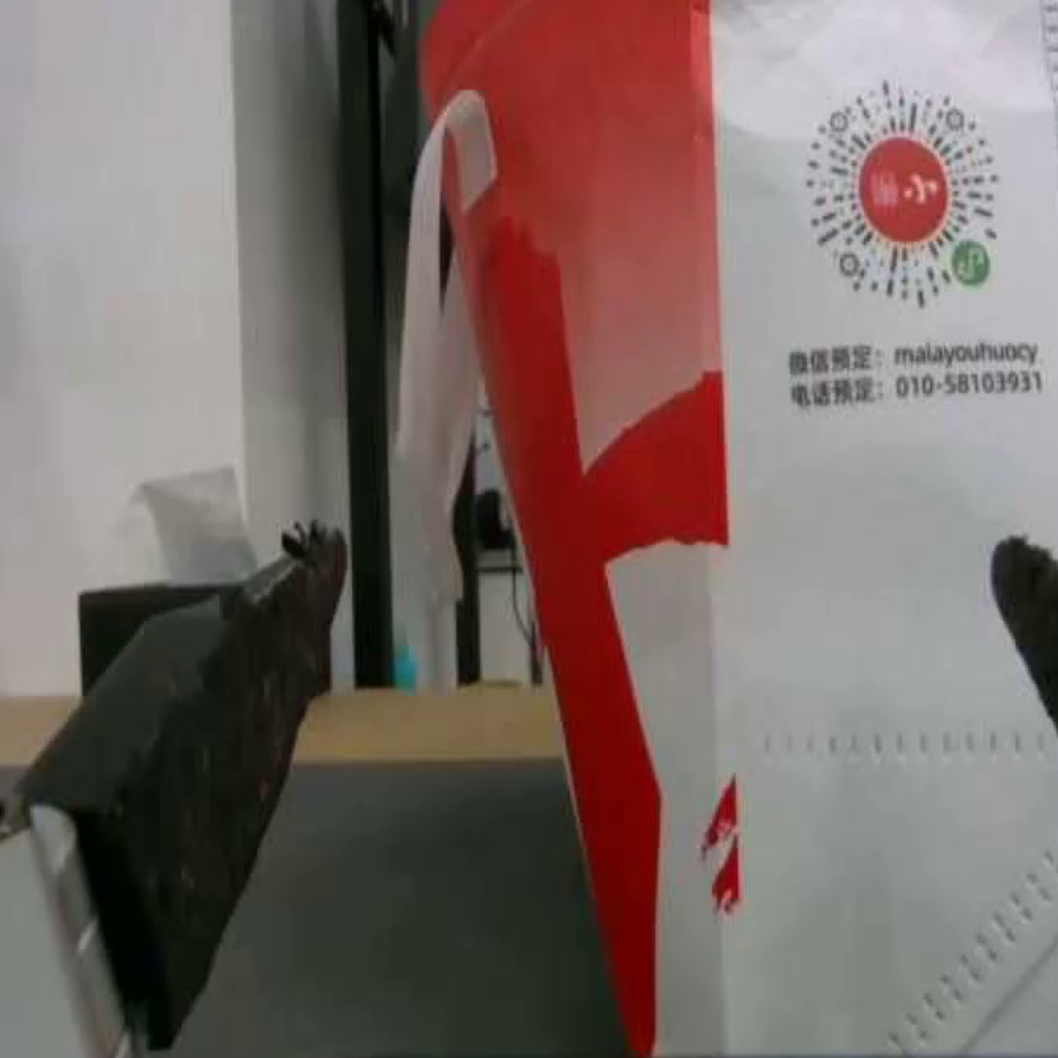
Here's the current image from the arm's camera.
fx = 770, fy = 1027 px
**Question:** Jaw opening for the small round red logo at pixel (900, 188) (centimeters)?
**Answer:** 2.1

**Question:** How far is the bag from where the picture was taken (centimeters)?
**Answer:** 18.4

